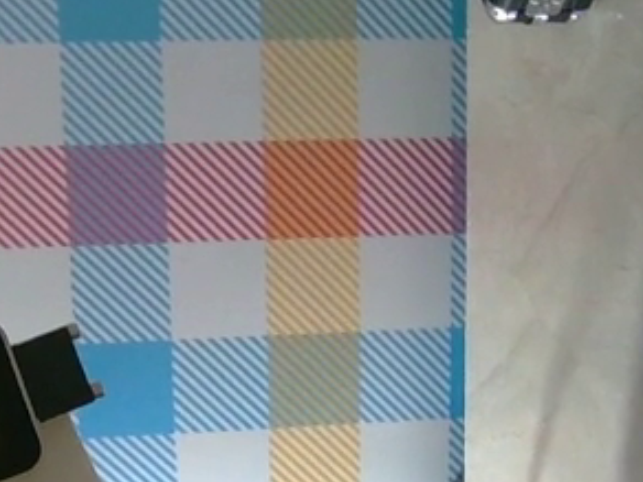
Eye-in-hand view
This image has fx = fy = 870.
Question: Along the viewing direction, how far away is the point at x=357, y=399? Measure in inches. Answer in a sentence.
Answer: Its depth is about 32.3 inches.

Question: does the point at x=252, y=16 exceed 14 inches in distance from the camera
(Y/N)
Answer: Y

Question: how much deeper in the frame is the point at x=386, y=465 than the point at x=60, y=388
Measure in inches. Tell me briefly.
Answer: Roughly 24.1 inches.

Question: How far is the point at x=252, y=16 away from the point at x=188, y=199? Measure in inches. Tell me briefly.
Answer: Just about 6.7 inches.

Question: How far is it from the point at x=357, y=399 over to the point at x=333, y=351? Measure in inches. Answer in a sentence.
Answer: They're about 2.1 inches apart.

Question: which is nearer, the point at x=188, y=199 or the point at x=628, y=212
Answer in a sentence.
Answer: The nearer one is the point at x=628, y=212.

